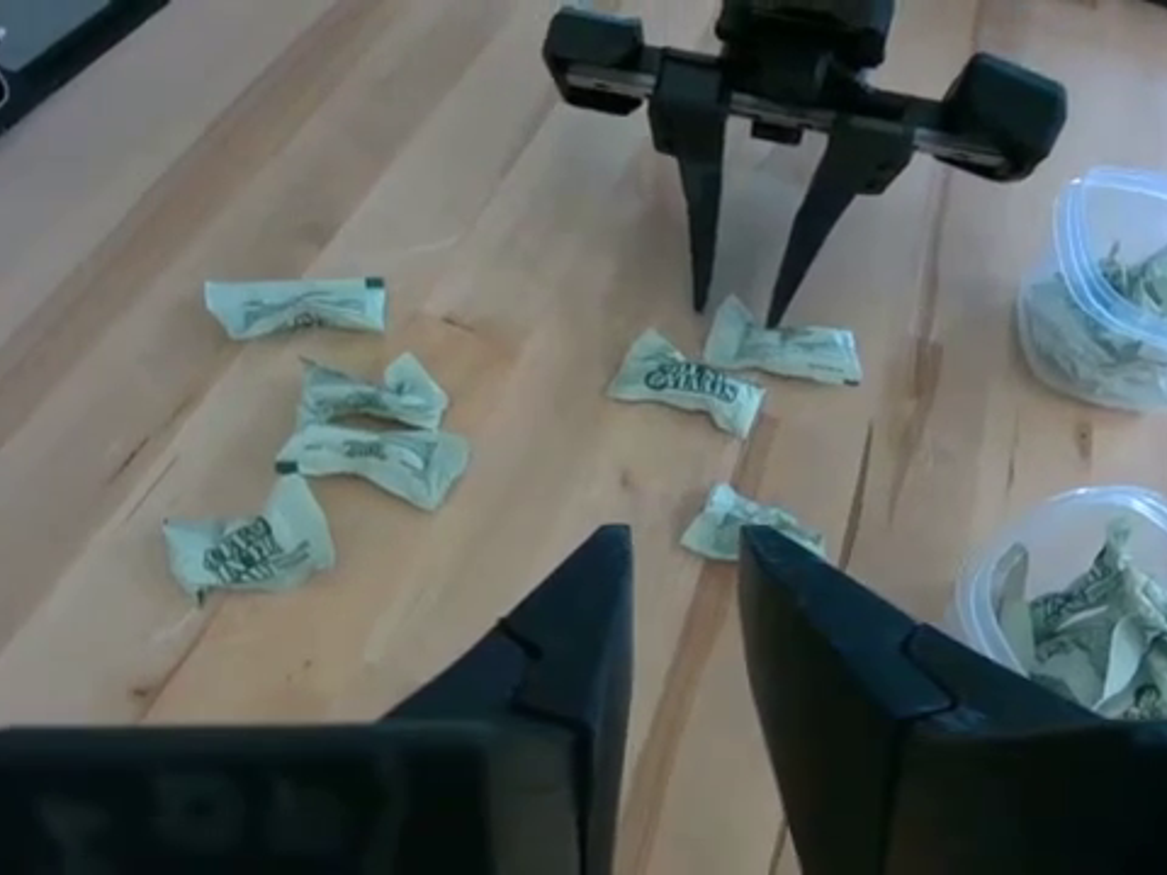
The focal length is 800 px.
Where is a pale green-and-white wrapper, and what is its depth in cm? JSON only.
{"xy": [256, 307], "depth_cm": 27.7}
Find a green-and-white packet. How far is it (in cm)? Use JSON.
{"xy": [256, 555], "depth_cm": 23.4}
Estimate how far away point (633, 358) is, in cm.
29.6
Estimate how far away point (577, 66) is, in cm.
29.5
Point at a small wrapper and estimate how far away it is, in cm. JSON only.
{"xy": [808, 353], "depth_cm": 30.3}
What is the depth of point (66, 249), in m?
0.290
